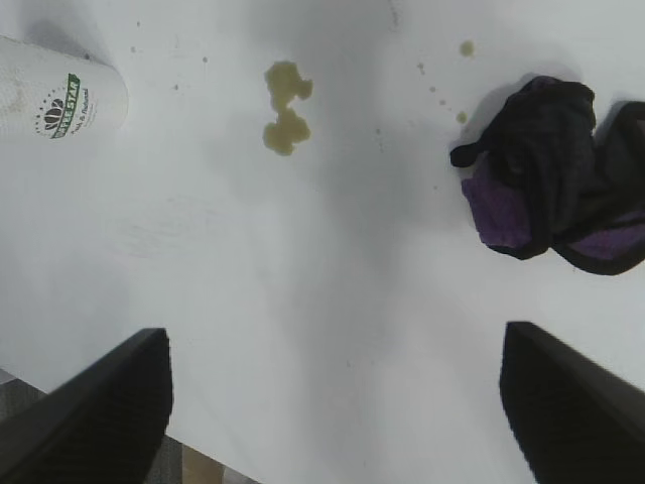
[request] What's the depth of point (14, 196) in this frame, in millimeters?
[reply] 525 mm
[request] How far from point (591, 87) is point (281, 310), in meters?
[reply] 0.241 m
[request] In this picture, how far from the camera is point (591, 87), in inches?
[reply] 10.4 in
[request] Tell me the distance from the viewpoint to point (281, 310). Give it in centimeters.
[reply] 37.9 cm
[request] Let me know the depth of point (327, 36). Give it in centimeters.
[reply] 33.4 cm
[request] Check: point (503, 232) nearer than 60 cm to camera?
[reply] Yes
